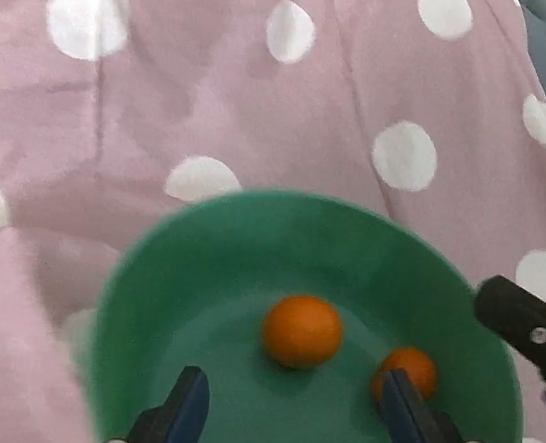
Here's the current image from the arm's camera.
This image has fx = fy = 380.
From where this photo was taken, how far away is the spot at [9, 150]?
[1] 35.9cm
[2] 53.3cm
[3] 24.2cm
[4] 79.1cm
[3]
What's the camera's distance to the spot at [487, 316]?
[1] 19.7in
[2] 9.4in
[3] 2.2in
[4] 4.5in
[4]
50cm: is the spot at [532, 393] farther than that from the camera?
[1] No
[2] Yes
[1]
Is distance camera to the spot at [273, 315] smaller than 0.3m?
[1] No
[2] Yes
[2]
